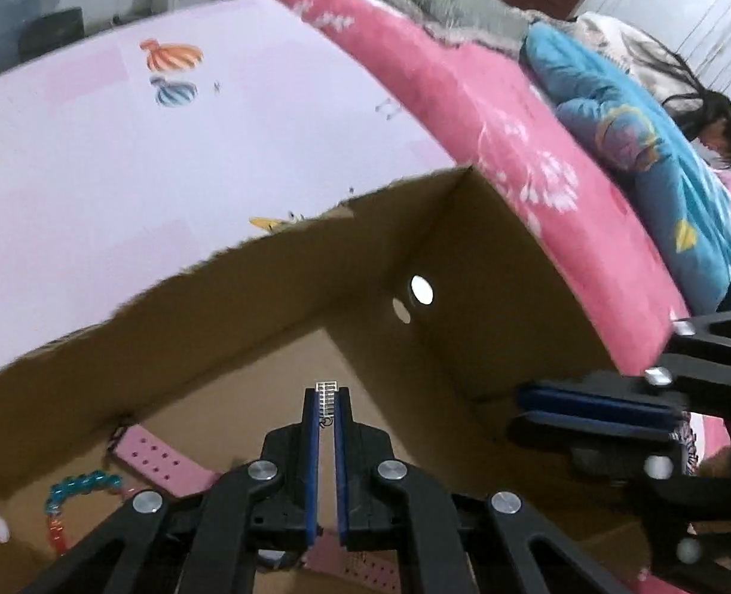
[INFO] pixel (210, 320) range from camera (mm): 127
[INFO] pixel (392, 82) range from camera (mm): 356
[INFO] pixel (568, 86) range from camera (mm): 507
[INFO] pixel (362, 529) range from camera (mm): 62
